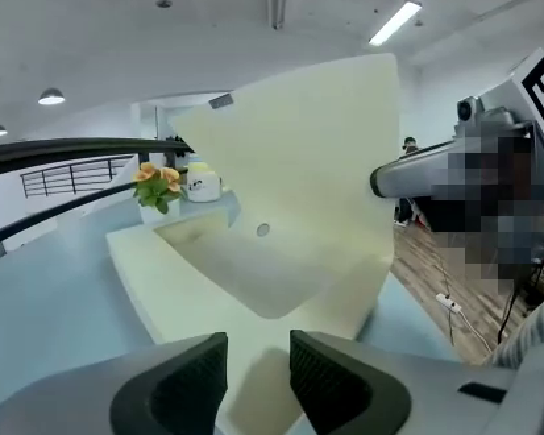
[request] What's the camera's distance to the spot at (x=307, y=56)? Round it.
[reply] about 320 centimeters
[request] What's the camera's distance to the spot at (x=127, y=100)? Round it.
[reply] about 330 centimeters
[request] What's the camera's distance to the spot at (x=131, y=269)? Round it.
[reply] about 17 centimeters
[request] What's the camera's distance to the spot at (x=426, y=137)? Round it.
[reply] about 333 centimeters
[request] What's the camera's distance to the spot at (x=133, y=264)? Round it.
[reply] about 18 centimeters
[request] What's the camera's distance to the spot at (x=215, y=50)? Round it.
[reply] about 311 centimeters
